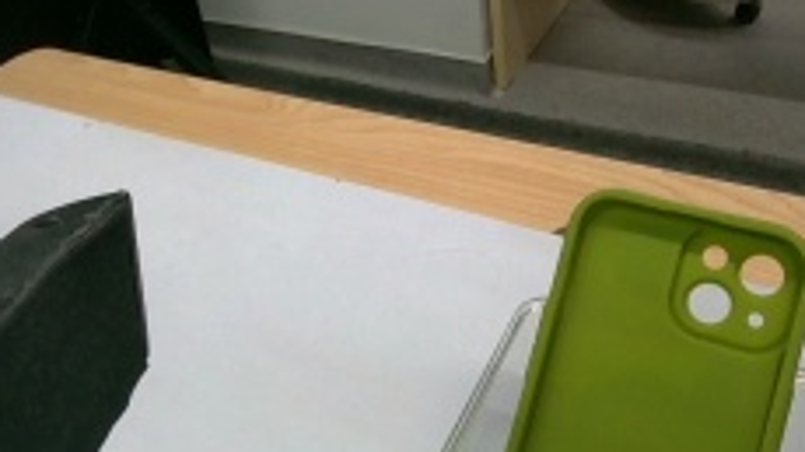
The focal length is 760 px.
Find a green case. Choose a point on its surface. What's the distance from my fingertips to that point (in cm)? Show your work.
Where the fingertips would meet: at (474, 218), depth ≈ 11.2 cm
Green case: at (645, 436), depth ≈ 23.6 cm
Forward = object depth - fingertip depth = 23.6 - 11.2 = 12.4 cm
Right of the fingertips ≈ 6.3 cm
Down from the fingertips ≈ 7.5 cm
Total distance = √(forward² + right² + down²) = √(12.4² + 6.3² + 7.5²) = 15.8 cm
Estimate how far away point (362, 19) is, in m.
1.725
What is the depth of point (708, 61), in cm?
170.3
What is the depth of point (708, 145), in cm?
146.9
